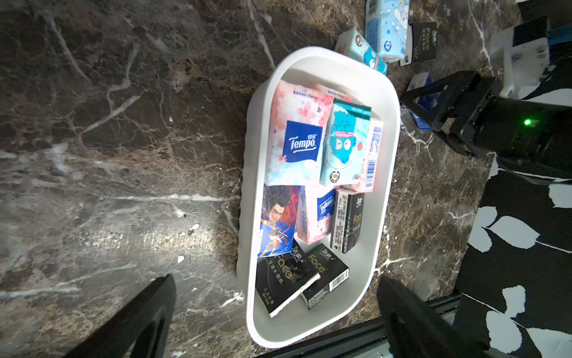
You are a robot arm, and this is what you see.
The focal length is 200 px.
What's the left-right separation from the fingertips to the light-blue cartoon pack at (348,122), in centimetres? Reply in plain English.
Around 6.0 centimetres right.
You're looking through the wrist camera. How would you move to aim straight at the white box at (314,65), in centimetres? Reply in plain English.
Move 2.8 centimetres right and 8.8 centimetres up to align with the white box at (314,65).
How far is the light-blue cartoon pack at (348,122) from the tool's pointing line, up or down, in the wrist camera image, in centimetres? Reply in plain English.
Moving 4.6 centimetres up aligns it.
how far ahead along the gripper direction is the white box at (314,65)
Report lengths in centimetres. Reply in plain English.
12.4 centimetres.
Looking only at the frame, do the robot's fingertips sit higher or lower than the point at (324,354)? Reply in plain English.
The robot's fingertips are higher in the frame.
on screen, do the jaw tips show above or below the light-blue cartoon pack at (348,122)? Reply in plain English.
The jaw tips appear below the light-blue cartoon pack at (348,122) in the image.
